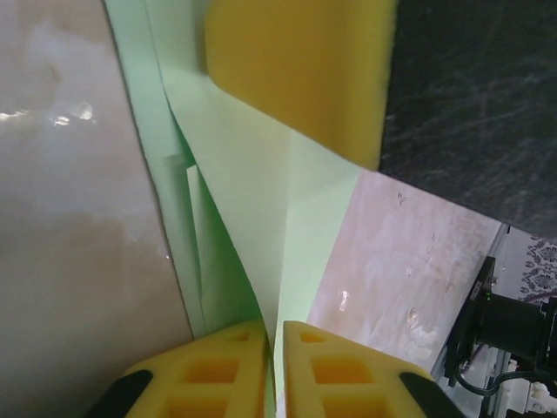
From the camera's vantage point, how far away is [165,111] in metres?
0.07

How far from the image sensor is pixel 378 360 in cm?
6.9

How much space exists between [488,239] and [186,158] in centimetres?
49.4

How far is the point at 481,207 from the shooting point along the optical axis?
4.3 centimetres

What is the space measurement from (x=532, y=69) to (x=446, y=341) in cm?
37.0

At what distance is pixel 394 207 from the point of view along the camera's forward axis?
0.17 m

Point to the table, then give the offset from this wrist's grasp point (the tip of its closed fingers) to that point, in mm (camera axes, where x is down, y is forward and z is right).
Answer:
(70, 174), offset (-40, -38, -34)

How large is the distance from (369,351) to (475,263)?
39.6 centimetres

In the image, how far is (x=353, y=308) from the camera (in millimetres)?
151

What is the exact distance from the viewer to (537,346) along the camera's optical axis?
349 millimetres

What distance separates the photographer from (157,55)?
0.06m

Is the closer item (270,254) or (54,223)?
(54,223)

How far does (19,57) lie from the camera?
0.05 metres

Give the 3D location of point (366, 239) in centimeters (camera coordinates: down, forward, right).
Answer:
(1.2, 14.9, 4.1)

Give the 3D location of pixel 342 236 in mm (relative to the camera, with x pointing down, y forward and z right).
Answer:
(9, 131, 27)

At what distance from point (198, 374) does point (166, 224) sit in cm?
3.2

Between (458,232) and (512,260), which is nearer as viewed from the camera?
(458,232)
